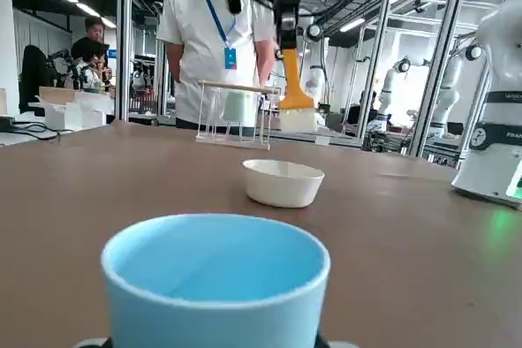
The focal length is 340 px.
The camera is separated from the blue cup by 5.5 in.
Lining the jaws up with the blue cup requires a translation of 0.1 in left and 0.6 in up.
